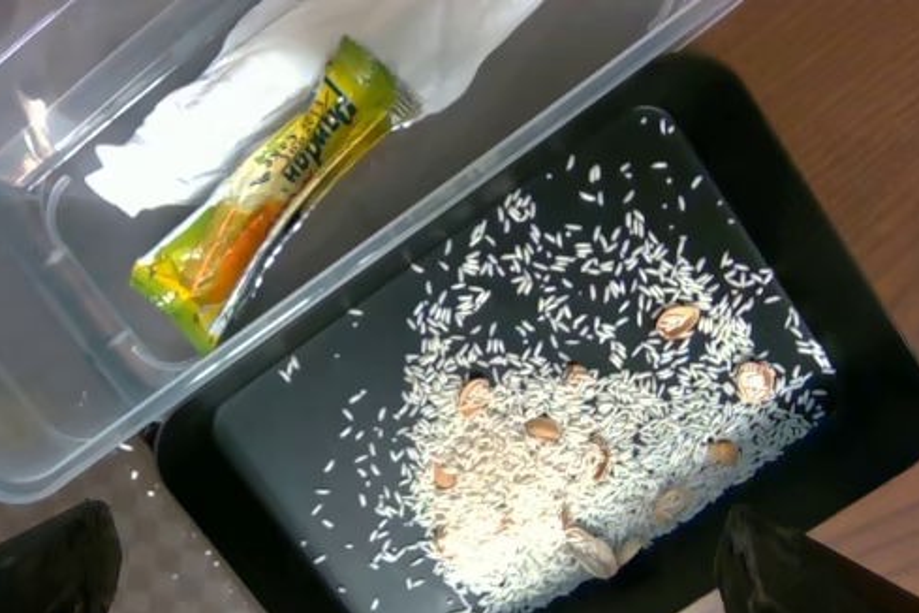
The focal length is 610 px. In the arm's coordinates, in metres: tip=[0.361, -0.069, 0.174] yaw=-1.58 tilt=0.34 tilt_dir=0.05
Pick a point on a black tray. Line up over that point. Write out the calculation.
Black tray: at (284, 491)
Going straight down, the gripper lands at: (420, 378)
Offset right in the image ≈ -0.064 m
Offset up in the image ≈ -0.055 m
Image right, in the arm's axes = (cos(yaw), sin(yaw)) = (cos(-1.58), sin(-1.58)) = (-0.009, -1.000)
Image up, in the arm's axes = (-sin(yaw), cos(yaw)) = (1.000, -0.009)
Move = offset right × image right + offset up × image up = -0.064 × (-0.009, -1.000) + (-0.055) × (1.000, -0.009) = (-0.054, 0.064) m
Target = tip + move = (0.361, -0.069) + (-0.054, 0.064) = (0.307, -0.005) m
Distance to move = √((-0.054)² + 0.064²) = 0.084 m
Already lined up (within 0.02 m)? 0.084 ≥ 0.02, so no
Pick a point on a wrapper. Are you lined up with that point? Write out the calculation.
Wrapper: at (265, 188)
Going straight down, the gripper lands at: (420, 378)
Offset right in the image ≈ -0.062 m
Offset up in the image ≈ 0.080 m
Image right, in the arm's axes = (cos(yaw), sin(yaw)) = (cos(-1.58), sin(-1.58)) = (-0.009, -1.000)
Image up, in the arm's axes = (-sin(yaw), cos(yaw)) = (1.000, -0.009)
Move = offset right × image right + offset up × image up = -0.062 × (-0.009, -1.000) + 0.080 × (1.000, -0.009) = (0.081, 0.061) m
Target = tip + move = (0.361, -0.069) + (0.081, 0.061) = (0.442, -0.008) m
Distance to move = √(0.081² + 0.061²) = 0.101 m
Lined up (within 0.02 m)? 0.101 ≥ 0.02, so no
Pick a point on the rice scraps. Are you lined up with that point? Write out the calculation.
Rice scraps: at (585, 433)
Going straight down, the gripper lands at: (420, 378)
Offset right in the image ≈ 0.074 m
Offset up in the image ≈ -0.023 m
Image right, in the arm's axes = (cos(yaw), sin(yaw)) = (cos(-1.58), sin(-1.58)) = (-0.009, -1.000)
Image up, in the arm's axes = (-sin(yaw), cos(yaw)) = (1.000, -0.009)
Move = offset right × image right + offset up × image up = 0.074 × (-0.009, -1.000) + (-0.023) × (1.000, -0.009) = (-0.024, -0.074) m
Target = tip + move = (0.361, -0.069) + (-0.024, -0.074) = (0.337, -0.143) m
Distance to move = √((-0.024)² + (-0.074)²) = 0.078 m
Lined up (within 0.02 m)? 0.078 ≥ 0.02, so no
